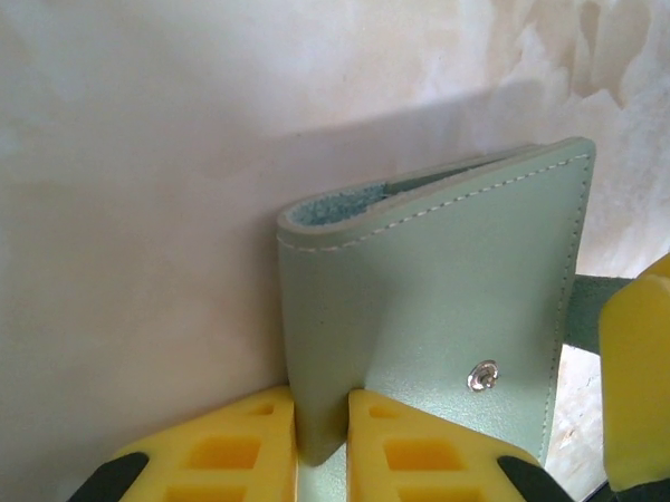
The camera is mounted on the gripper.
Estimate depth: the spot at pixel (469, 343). 9.7 centimetres
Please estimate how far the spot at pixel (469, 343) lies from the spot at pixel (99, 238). 7.6 centimetres
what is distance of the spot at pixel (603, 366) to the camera 9.8 centimetres
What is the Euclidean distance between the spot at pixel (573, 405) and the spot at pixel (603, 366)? 15.7 centimetres
